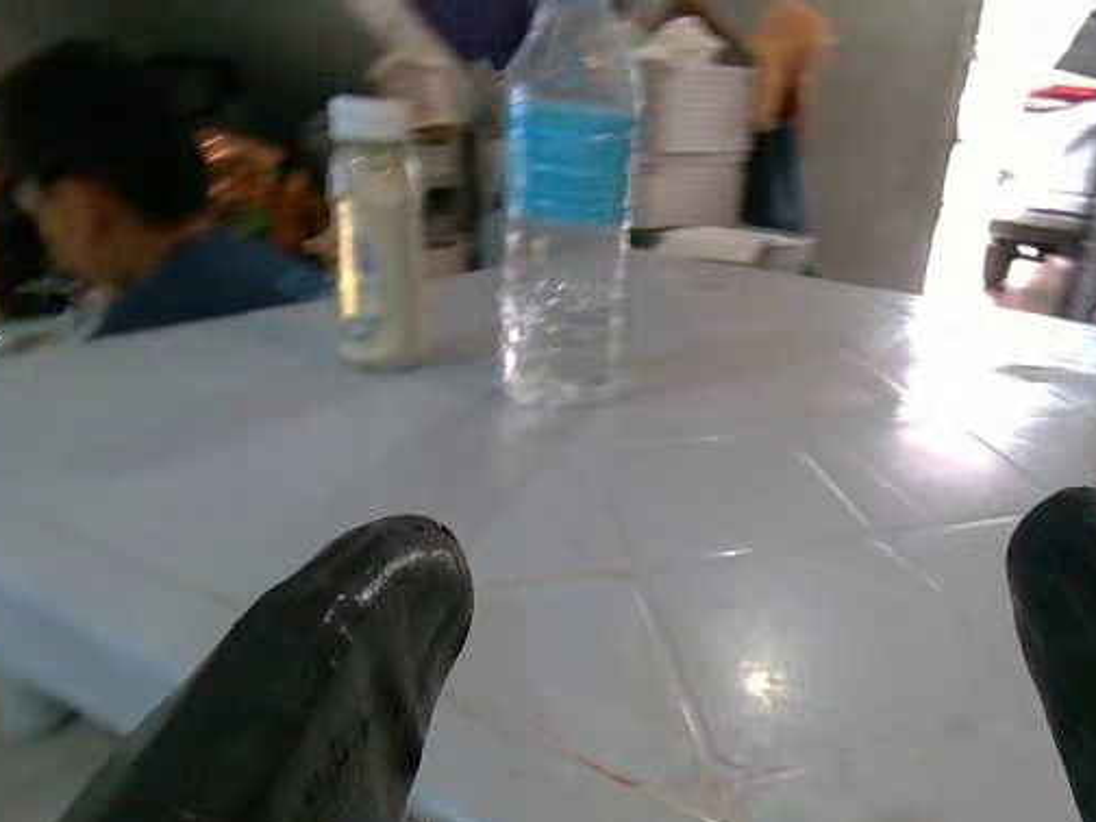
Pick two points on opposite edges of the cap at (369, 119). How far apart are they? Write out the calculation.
True size ≈ 4.2 cm
Opposite edges: (329, 119), (409, 119)
Size in pixels = 409 - 329 = 80 px
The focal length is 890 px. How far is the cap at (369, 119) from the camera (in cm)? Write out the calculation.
Depth = focal length · true size / size in pixels = 890 · 4.2 / 80 = 46.7 cm
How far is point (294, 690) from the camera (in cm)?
6.5
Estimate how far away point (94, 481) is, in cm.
33.6
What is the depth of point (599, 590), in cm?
29.1
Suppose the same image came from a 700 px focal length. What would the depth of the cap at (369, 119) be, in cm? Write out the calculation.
Depth = focal length · true size / size in pixels = 700 · 4.2 / 80 = 36.8 cm
